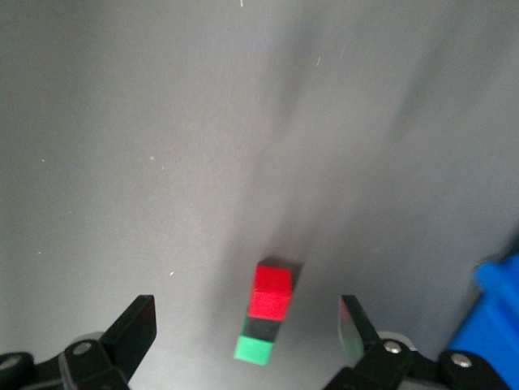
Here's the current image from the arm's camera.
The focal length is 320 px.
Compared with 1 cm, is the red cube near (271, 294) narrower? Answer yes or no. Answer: No.
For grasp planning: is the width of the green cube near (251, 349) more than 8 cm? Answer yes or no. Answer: No.
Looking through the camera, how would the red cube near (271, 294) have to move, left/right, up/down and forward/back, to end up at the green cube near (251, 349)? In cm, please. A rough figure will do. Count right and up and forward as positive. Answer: [-2, -7, +3]
